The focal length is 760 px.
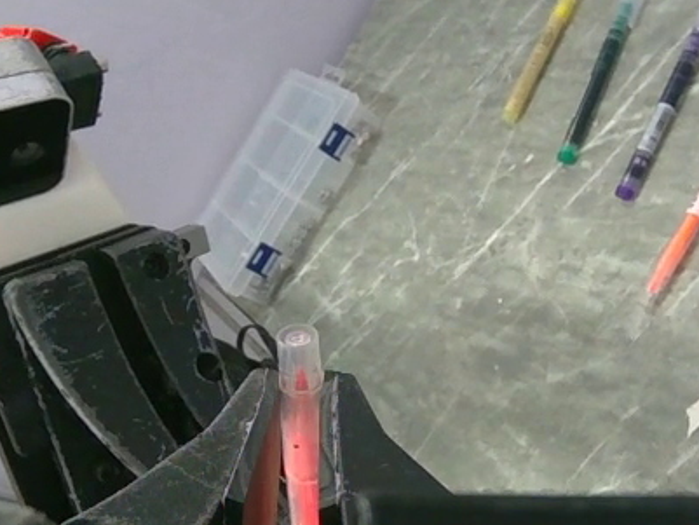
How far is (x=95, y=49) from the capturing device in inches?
26.45

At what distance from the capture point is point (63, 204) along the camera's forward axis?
22.5 cm

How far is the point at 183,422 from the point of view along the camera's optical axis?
0.685ft

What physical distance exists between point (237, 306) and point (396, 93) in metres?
0.244

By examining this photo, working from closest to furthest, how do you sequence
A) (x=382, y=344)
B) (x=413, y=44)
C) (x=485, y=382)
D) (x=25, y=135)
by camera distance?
(x=25, y=135) < (x=485, y=382) < (x=382, y=344) < (x=413, y=44)

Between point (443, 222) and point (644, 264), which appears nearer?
point (644, 264)

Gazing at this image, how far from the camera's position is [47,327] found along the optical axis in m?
0.196

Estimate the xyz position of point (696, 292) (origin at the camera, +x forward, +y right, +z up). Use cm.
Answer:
(38.2, 17.4, -1.5)

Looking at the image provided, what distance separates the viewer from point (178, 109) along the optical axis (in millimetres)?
724

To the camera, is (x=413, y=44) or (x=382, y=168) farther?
(x=413, y=44)

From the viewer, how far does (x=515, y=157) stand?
20.57 inches

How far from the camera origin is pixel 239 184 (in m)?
0.721

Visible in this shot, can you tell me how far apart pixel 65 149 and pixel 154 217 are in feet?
1.783

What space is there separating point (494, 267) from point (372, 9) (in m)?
0.376

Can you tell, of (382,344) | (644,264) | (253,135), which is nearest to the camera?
(644,264)

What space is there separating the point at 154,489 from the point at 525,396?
1.216 feet

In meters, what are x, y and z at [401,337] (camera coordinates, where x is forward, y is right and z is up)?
(0.528, 0.036, -0.053)

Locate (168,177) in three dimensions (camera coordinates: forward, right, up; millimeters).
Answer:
(740, -177, 83)

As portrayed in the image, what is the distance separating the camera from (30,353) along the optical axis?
0.659 ft

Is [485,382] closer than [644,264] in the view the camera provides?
No

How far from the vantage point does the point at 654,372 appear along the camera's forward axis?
0.380 metres

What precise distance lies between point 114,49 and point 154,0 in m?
0.057

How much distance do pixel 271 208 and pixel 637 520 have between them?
2.096ft
